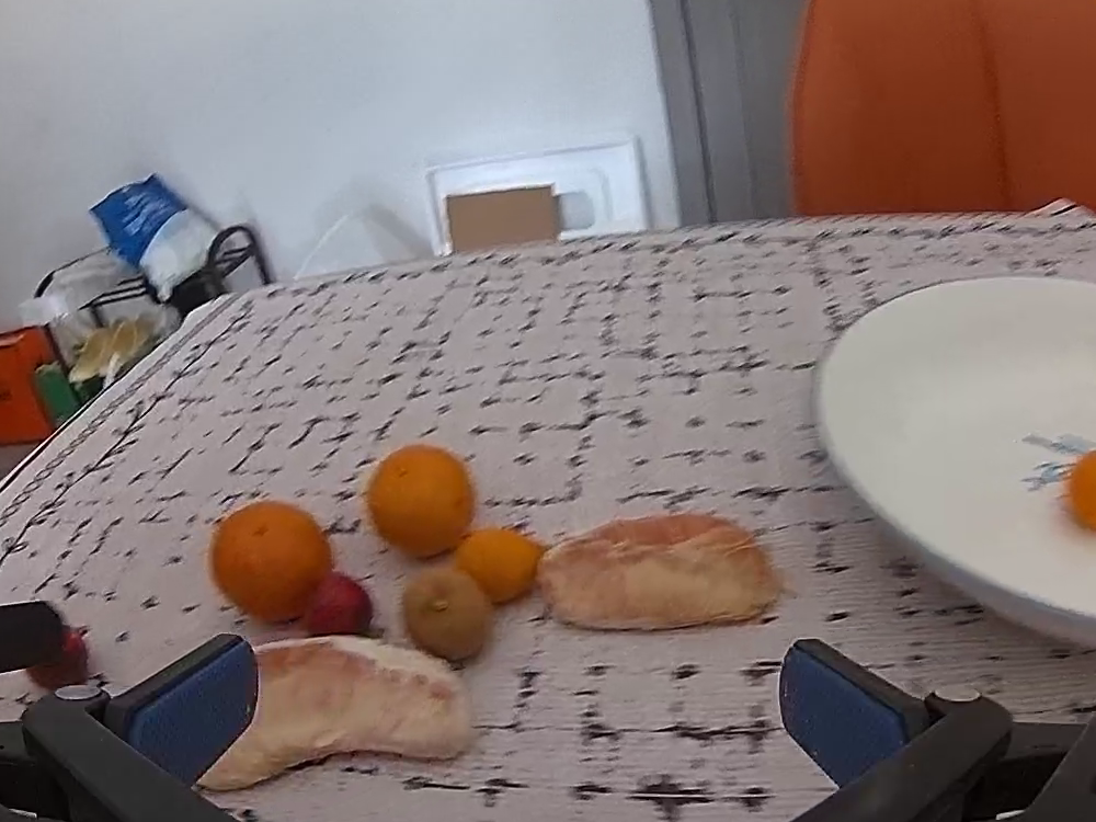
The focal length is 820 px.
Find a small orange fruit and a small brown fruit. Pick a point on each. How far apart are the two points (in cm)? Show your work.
Small orange fruit: at (500, 562), depth ≈ 25.0 cm
Small brown fruit: at (445, 612), depth ≈ 22.9 cm
Difference in the image plane ≈ 1.9 cm
Depth difference = 25.0 − 22.9 = 2.1 cm
Straight-line distance = √(difference in the image plane² + depth difference²) = √(1.9² + 2.1²) = 2.8 cm
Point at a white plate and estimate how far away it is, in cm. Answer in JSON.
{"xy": [962, 399], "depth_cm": 27.7}
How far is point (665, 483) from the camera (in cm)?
29.0
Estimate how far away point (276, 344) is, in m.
0.485
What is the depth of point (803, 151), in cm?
62.9
